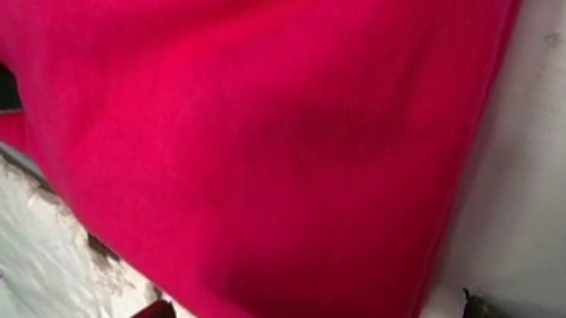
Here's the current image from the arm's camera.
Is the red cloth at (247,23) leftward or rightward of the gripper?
left

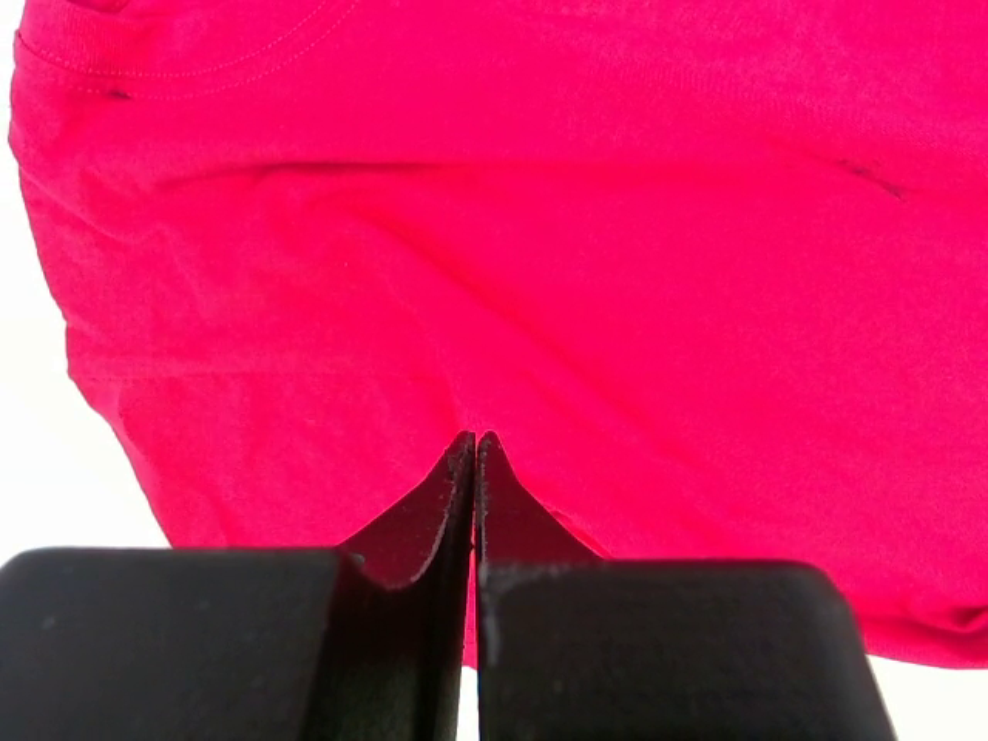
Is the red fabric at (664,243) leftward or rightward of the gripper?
right

